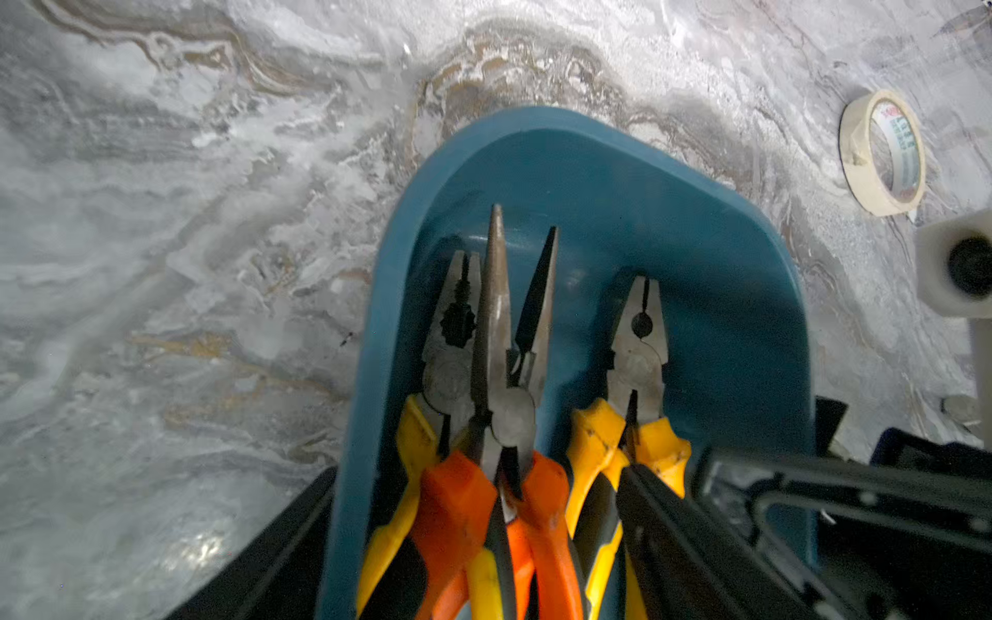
the tape roll located at (883, 108) position wrt fingertips	right by 333 millimeters, up by 85 millimeters and forward by 262 millimeters
